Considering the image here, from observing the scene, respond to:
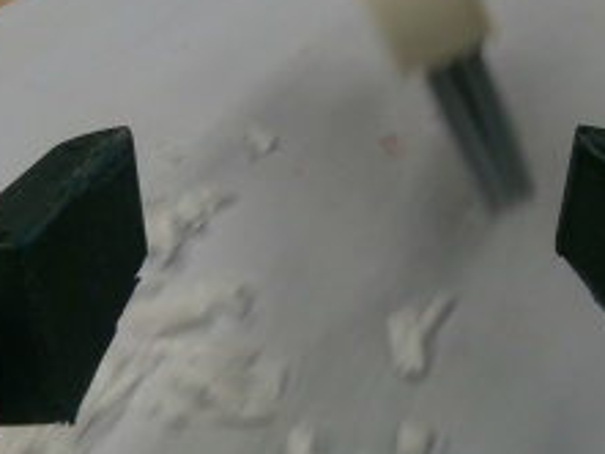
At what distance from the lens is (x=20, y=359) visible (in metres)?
0.076

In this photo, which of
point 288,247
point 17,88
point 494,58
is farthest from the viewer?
point 17,88

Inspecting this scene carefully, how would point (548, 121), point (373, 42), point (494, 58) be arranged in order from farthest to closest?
point (373, 42)
point (494, 58)
point (548, 121)

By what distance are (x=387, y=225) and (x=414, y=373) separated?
67 mm

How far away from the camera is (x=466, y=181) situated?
253 millimetres

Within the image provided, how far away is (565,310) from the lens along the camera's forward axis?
0.671 ft

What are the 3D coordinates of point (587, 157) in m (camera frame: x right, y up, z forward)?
(0.046, 0.011, 0.094)

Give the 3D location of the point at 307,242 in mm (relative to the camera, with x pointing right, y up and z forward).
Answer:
(2, -6, 245)

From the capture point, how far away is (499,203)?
0.232m

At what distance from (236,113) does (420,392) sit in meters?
0.180

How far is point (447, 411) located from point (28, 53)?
35.1 centimetres

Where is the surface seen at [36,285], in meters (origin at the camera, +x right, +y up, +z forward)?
(-0.032, -0.007, 0.074)

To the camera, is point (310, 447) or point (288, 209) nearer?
point (310, 447)

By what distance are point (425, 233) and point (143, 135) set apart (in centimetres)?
16.0

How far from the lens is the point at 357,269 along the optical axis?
231 mm

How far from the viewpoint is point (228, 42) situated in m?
0.363

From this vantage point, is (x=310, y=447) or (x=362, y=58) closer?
(x=310, y=447)

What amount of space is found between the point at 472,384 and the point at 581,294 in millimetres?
54

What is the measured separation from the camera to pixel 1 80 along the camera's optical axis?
37.5cm

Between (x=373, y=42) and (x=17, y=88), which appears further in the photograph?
(x=17, y=88)

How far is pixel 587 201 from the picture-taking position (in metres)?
0.095

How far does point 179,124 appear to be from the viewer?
12.34 inches

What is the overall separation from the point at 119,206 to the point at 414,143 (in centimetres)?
19.7
